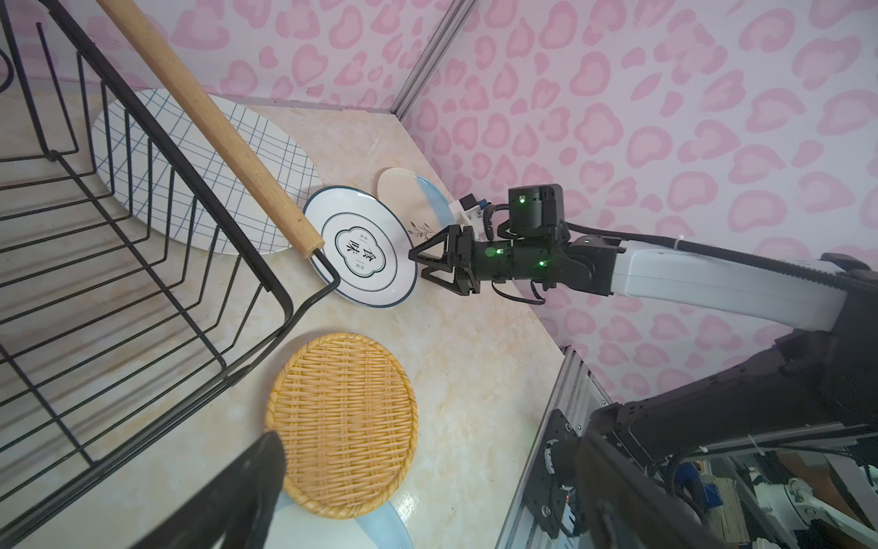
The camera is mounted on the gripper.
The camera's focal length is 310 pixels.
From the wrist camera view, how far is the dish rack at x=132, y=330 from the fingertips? 325 millimetres
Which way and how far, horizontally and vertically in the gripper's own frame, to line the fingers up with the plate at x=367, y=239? 93 millimetres left; 93 millimetres down
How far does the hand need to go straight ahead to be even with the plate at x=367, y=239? 423 millimetres
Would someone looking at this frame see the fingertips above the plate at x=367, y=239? no
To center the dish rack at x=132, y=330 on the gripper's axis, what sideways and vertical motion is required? 265 millimetres left; 80 millimetres down
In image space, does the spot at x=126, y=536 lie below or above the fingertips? below
